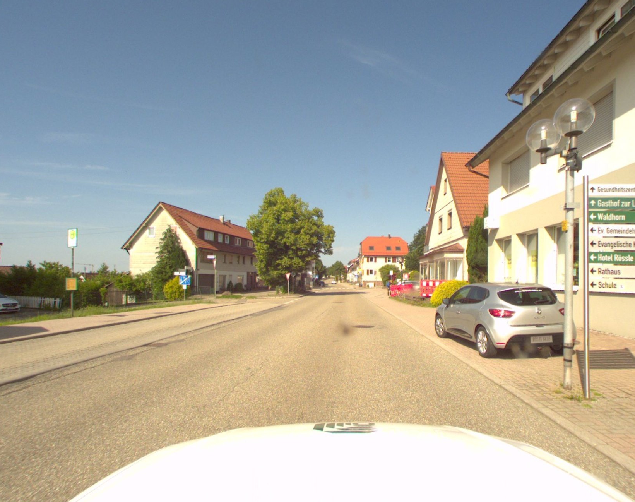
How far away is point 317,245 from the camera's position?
142ft

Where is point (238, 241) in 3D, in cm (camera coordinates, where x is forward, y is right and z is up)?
(5665, -1155, 124)

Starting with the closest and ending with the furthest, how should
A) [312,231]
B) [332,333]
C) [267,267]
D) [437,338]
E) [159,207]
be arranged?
[437,338]
[332,333]
[312,231]
[267,267]
[159,207]

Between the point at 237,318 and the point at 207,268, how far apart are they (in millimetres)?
32676

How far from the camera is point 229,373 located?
250 inches

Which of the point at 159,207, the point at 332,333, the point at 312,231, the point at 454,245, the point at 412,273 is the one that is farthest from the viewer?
the point at 412,273

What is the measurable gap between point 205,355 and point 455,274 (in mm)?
20339

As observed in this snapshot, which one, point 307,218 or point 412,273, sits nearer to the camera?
point 307,218

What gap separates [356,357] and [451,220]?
70.7ft

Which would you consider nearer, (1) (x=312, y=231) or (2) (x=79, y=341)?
(2) (x=79, y=341)

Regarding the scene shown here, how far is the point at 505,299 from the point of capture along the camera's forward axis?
6.44 metres

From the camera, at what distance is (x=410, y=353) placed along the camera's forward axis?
763 cm

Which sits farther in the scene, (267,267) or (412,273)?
(412,273)

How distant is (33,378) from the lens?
21.3ft

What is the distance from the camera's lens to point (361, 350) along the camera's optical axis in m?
8.17

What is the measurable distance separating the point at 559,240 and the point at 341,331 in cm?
763

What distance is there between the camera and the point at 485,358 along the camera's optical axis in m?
6.83

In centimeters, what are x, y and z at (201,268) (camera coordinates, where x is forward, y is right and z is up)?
(4635, -1390, -212)

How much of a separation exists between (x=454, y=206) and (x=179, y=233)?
3296 cm

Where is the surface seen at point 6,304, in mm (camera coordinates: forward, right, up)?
(24728, -19554, -3432)

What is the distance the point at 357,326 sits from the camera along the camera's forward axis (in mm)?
12605

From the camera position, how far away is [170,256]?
4439 cm

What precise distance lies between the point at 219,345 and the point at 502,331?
6447 millimetres
